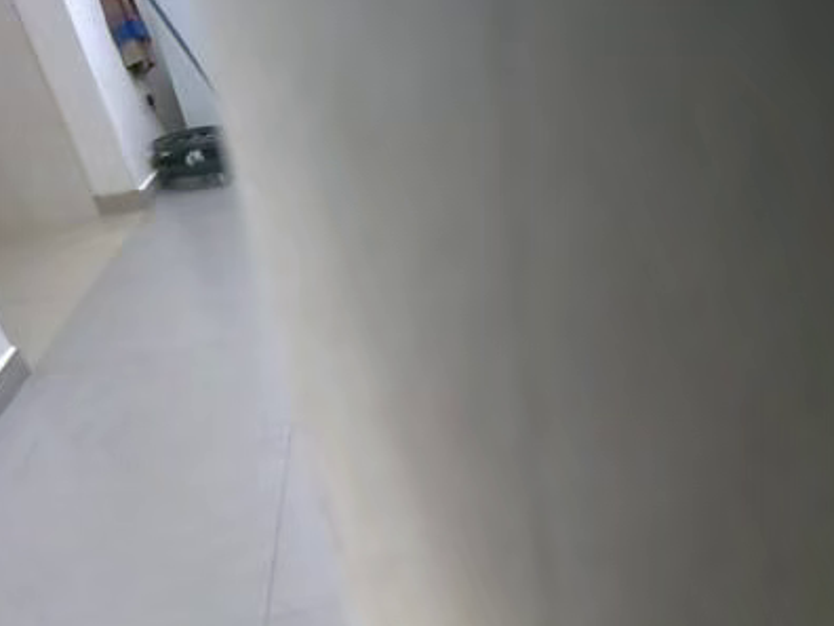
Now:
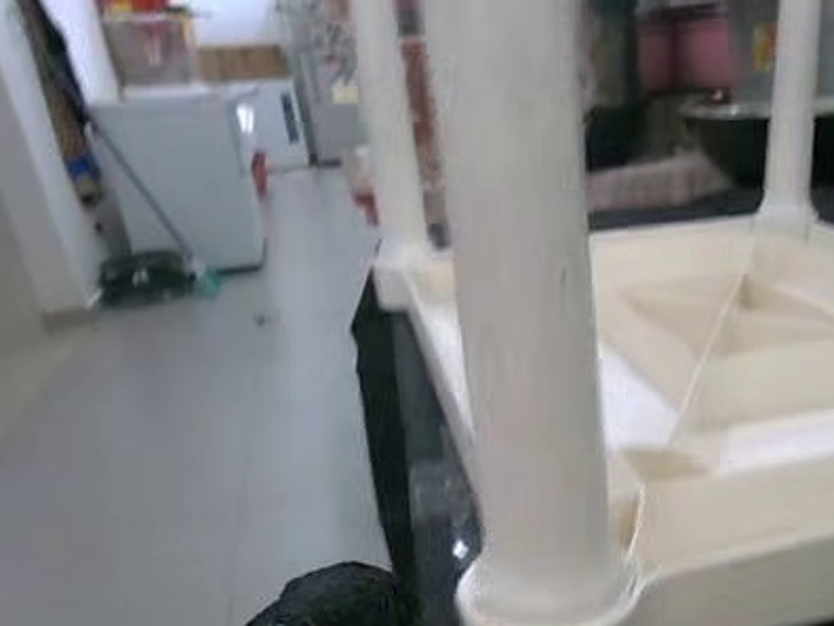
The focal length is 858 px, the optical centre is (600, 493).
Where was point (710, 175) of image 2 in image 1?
out of view
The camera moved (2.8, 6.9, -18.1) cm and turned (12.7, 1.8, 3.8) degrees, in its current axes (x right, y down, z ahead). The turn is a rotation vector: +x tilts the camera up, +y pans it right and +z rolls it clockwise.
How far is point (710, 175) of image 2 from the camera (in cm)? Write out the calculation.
Same point in image 1: out of view, so can't triangulate
Estimated depth ≈ 113.1 cm
